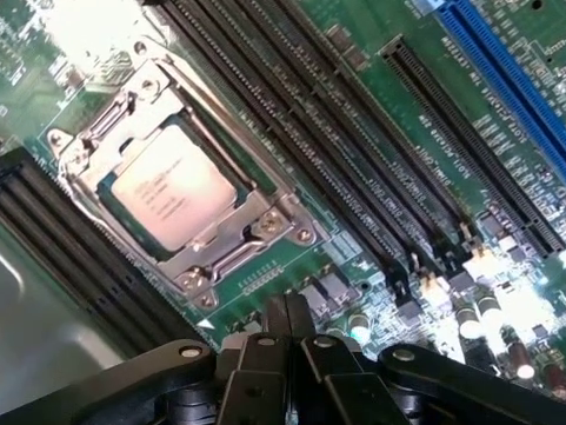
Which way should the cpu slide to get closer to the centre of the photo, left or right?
right
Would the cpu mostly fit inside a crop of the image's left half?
yes
